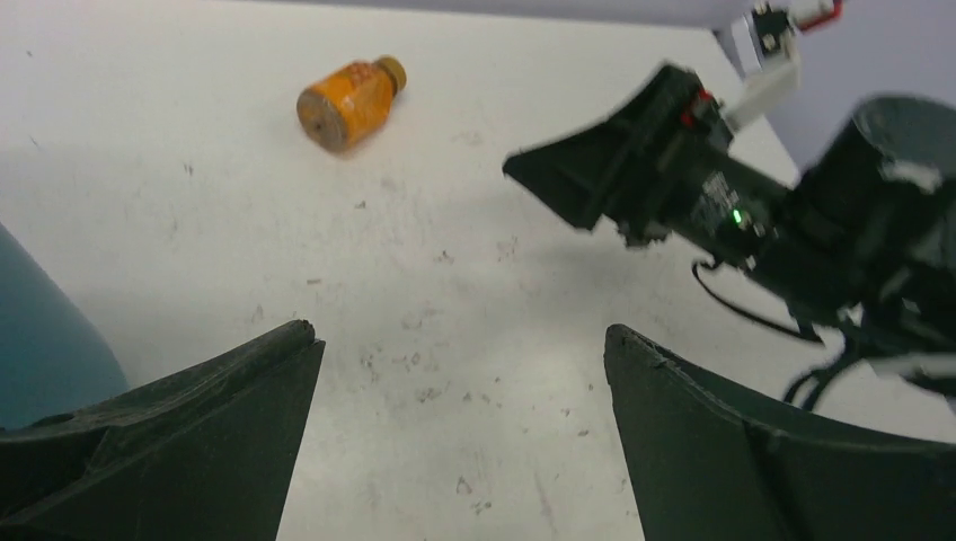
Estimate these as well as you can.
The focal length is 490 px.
Find the bottle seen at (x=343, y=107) in the camera frame (x forward, y left, z up) and report its coordinates in m. Answer: (0.443, 0.120, 0.154)
